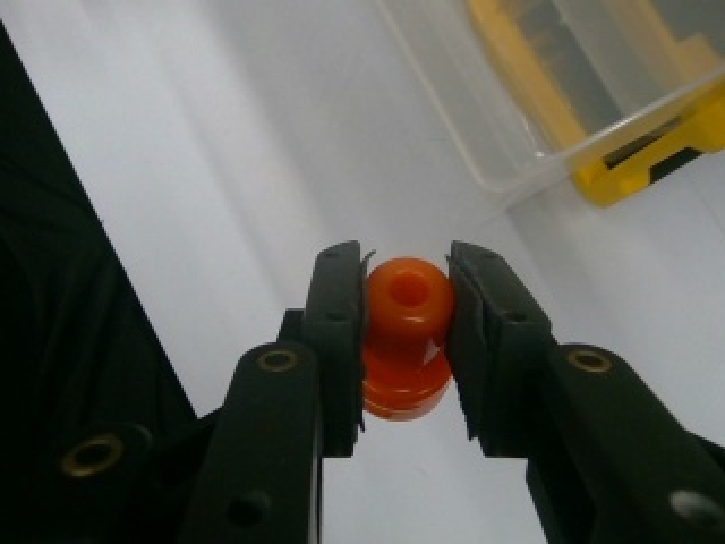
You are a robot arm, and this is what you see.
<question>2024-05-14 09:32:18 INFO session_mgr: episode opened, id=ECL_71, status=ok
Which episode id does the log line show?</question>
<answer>The episode id is ECL_71.</answer>
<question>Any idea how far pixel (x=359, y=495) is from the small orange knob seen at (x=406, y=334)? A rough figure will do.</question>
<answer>24 centimetres</answer>
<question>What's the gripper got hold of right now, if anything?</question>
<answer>a shiny orange knob-like piece</answer>
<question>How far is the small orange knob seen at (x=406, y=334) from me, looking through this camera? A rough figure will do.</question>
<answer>10 centimetres</answer>
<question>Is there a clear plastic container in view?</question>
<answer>Yes, there's a clear plastic container at the top right.</answer>
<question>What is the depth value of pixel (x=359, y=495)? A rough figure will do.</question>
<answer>30 centimetres</answer>
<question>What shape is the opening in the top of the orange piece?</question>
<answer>round</answer>
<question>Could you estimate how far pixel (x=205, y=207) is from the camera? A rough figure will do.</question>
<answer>32 centimetres</answer>
